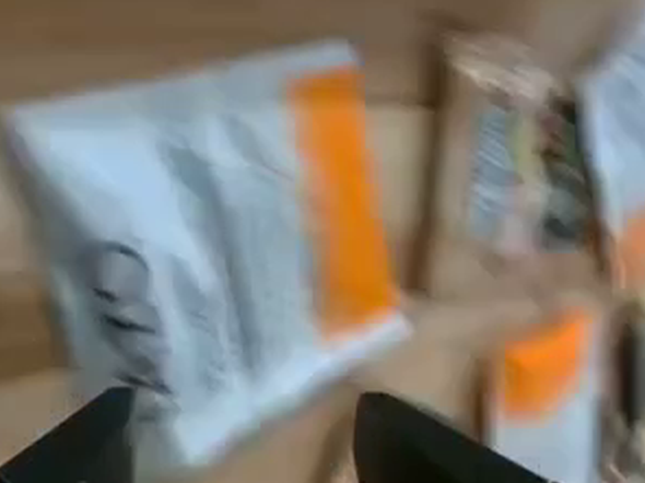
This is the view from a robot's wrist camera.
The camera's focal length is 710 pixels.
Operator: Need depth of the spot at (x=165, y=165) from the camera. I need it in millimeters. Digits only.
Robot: 125
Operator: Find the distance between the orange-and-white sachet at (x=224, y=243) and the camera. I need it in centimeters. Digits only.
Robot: 14
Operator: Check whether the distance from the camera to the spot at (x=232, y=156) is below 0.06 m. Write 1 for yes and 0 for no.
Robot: 0
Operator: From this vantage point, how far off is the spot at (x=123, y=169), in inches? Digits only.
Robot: 5
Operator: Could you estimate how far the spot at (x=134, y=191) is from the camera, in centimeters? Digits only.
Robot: 12
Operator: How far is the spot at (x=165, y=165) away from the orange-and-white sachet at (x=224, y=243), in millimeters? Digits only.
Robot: 20
